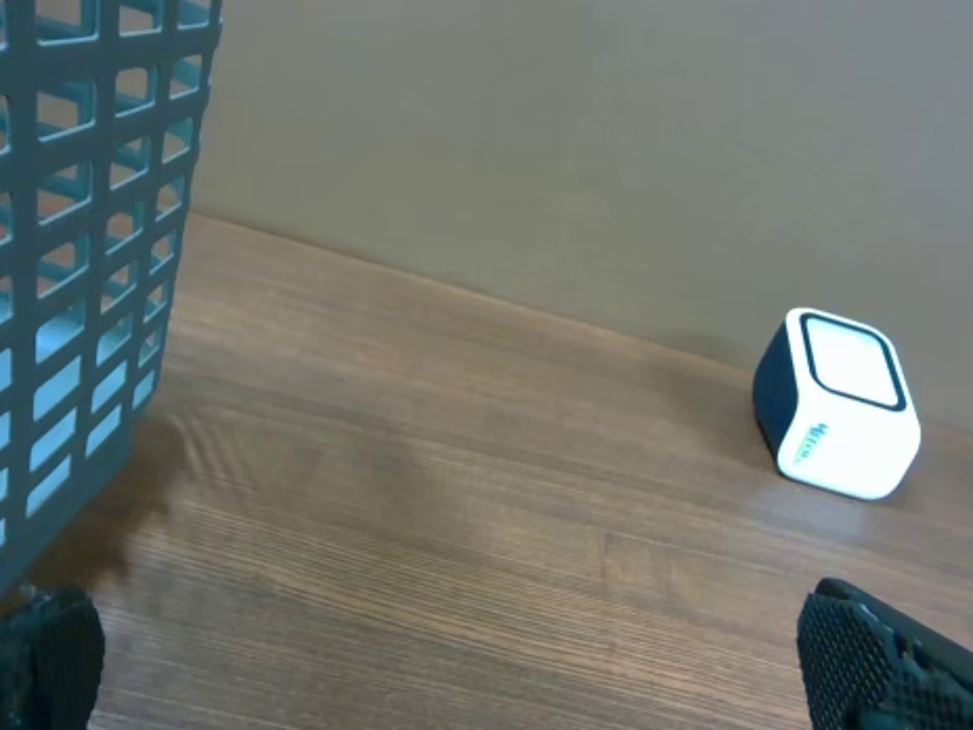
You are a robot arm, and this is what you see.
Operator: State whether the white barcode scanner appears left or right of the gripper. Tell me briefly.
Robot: Relative to the end effector, the white barcode scanner falls on the right.
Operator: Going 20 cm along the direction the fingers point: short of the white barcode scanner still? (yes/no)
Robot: Yes
